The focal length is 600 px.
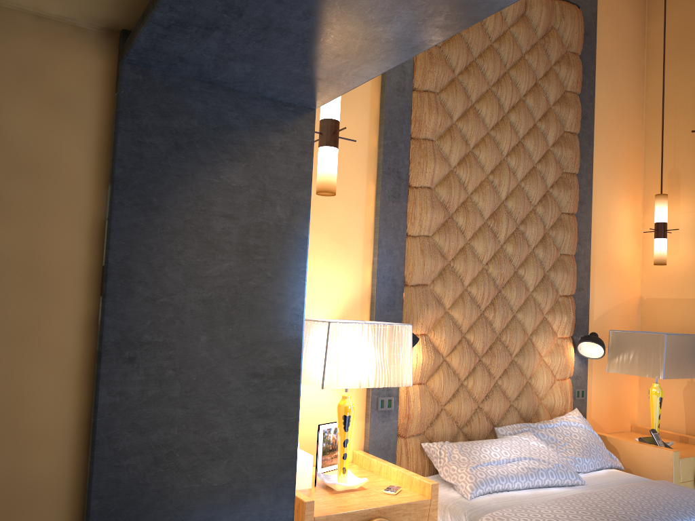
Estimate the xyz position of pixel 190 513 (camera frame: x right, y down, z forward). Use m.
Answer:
(-0.43, 0.66, 1.65)

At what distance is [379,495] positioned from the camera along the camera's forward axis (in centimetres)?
280

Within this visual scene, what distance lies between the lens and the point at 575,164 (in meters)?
4.31

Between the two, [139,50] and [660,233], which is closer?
[139,50]

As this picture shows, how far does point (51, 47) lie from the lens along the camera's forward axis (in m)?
1.53

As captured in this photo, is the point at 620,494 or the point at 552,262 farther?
the point at 552,262

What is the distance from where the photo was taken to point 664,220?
4480 millimetres

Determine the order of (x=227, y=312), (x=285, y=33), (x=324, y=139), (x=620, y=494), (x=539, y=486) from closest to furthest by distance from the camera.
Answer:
(x=285, y=33) → (x=227, y=312) → (x=324, y=139) → (x=620, y=494) → (x=539, y=486)

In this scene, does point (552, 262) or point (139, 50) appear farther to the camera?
point (552, 262)

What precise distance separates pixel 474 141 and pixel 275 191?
2326mm

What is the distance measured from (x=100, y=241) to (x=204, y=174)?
1.10 feet

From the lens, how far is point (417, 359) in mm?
3507

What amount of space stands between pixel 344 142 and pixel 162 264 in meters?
1.97

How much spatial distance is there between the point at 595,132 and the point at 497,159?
1.18 meters

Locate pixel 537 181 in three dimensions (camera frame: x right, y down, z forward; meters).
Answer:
(1.29, -0.62, 4.09)

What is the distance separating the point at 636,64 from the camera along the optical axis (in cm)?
487

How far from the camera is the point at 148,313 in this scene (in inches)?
63.1

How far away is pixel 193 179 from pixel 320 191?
3.02ft

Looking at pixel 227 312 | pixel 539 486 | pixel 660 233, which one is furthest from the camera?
pixel 660 233

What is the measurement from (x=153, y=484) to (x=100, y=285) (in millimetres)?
545

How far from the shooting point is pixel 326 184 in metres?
2.53

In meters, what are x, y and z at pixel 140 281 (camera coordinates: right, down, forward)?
(-0.55, 0.02, 1.59)

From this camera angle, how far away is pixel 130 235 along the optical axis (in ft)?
5.20
